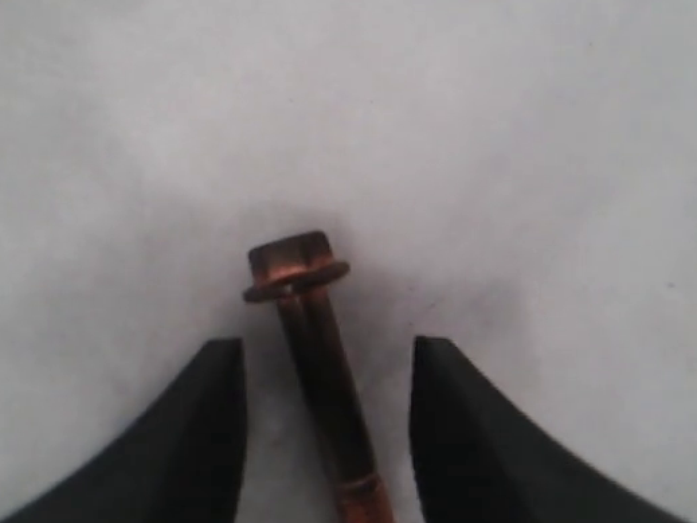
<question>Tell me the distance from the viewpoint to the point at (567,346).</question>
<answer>It's roughly 144 mm from the lens.</answer>
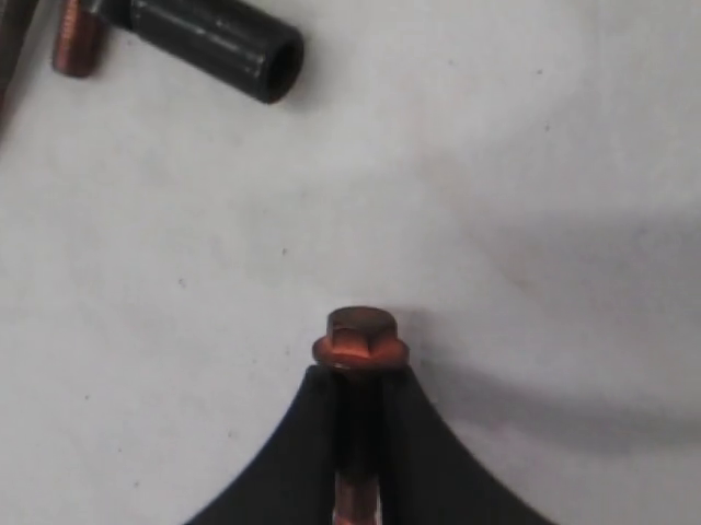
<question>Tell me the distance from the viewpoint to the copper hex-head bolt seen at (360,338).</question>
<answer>It's roughly 107 mm from the lens.</answer>
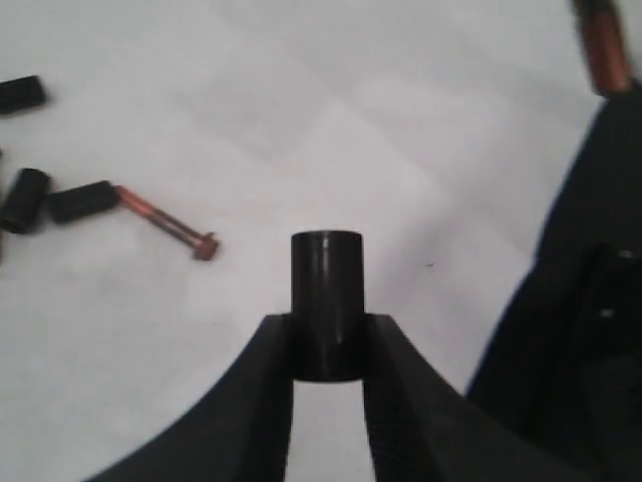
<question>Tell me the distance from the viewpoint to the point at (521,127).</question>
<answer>It's roughly 427 mm from the lens.</answer>
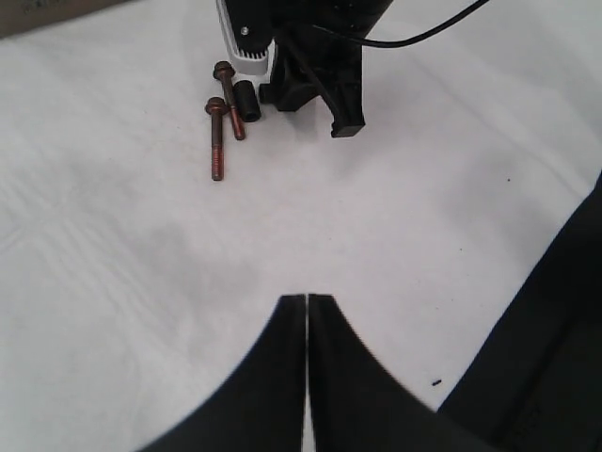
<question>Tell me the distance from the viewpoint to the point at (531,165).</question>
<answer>It's roughly 461 mm from the lens.</answer>
